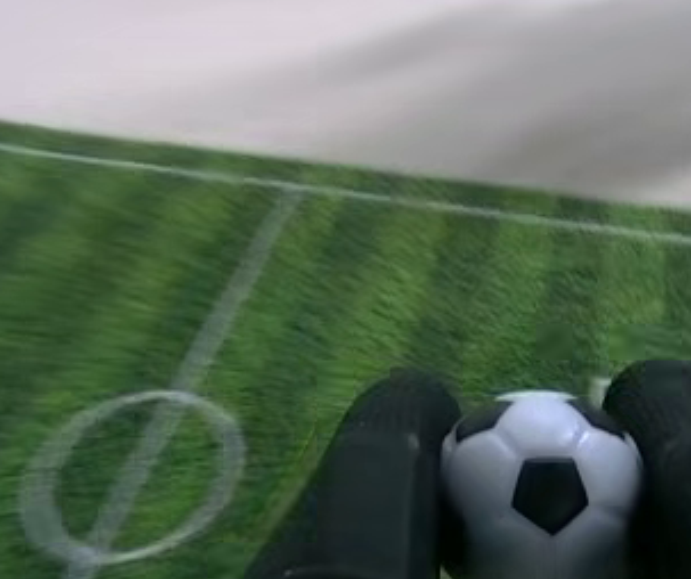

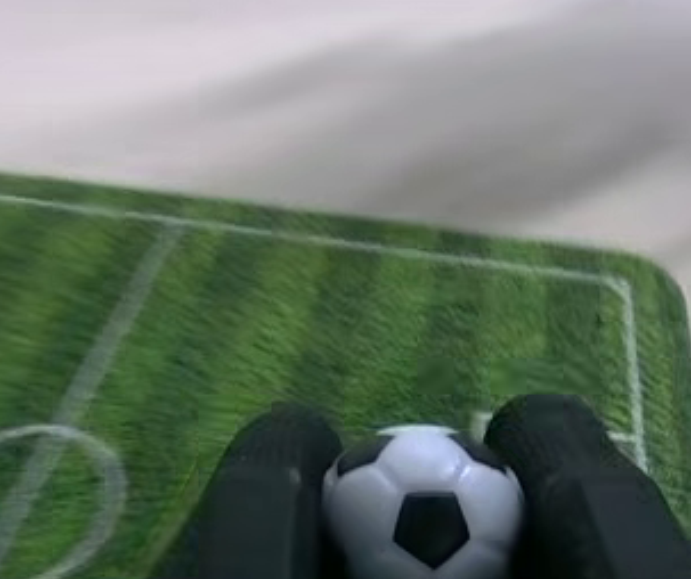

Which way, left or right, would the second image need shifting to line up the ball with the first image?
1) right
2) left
1)
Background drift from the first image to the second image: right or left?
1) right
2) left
2)
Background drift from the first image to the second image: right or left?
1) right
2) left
2)
